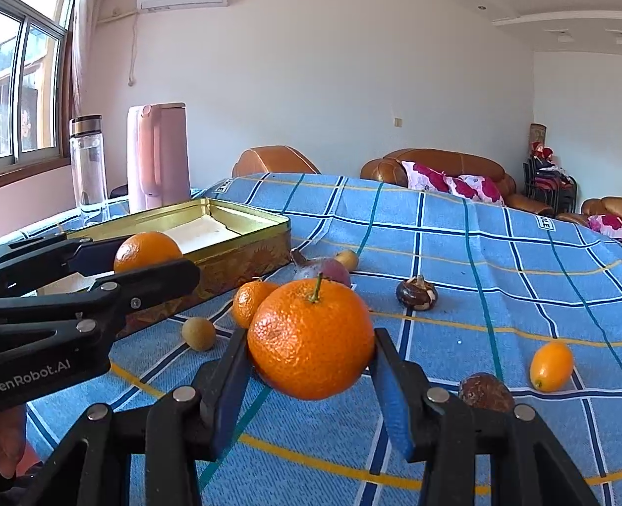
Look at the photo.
- How far are the blue checked tablecloth located at <527, 232> and the wrinkled brown fruit located at <486, 393> from each other, in cm? Roughly is fine. Say it as you would aloud.
- thirty-eight centimetres
- If I'm looking through this camera, how far away is the rougher mandarin located at <310, 345>, in cm? Roughly is fine. Say it as you would aloud.
- nine centimetres
- Next, the distance between the rougher mandarin located at <310, 345> and the kumquat located at <550, 366>. In cm, please. Roughly is fine. Say it as you would aloud.
- eighteen centimetres
- What depth does the camera see the kumquat located at <550, 366> at, in cm? Roughly is fine. Say it as you would aloud.
- fifteen centimetres
- What is the Euclidean distance between the small tan longan located at <199, 332> and the surface at <389, 274>, in cm? Roughly is fine. Say it as you would aloud.
- twenty-two centimetres
- Which is the closer of the two, the wrinkled brown fruit located at <486, 393> or the small tan longan located at <199, 332>?
- the wrinkled brown fruit
